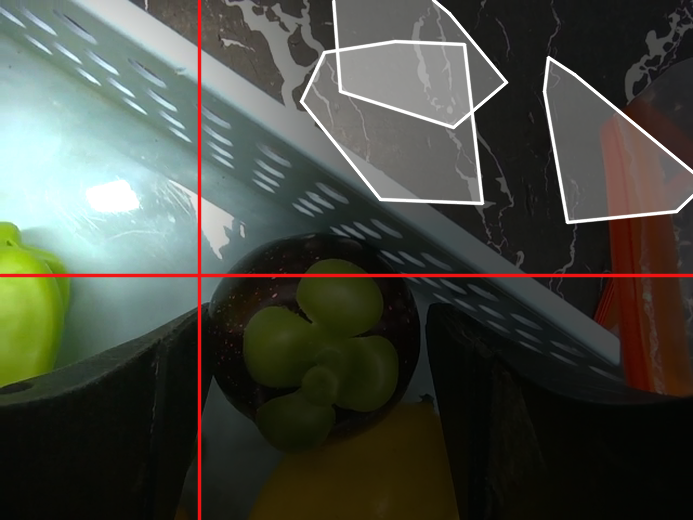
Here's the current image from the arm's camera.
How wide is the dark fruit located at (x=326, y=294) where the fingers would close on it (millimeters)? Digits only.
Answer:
58
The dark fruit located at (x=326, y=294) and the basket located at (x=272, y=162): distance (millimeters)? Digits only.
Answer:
33
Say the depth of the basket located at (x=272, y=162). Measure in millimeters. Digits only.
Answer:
100
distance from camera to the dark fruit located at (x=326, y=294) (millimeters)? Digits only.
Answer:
100
